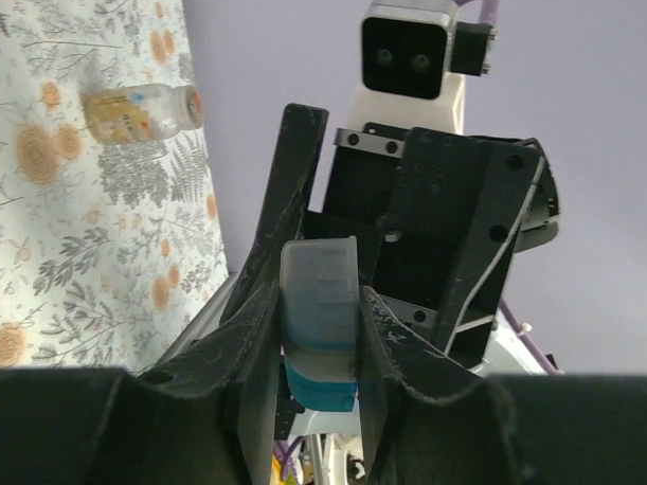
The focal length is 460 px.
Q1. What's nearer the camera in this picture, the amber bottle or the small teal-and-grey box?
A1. The small teal-and-grey box

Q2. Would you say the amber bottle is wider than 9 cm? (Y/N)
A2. N

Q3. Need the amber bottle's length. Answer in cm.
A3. 10 cm

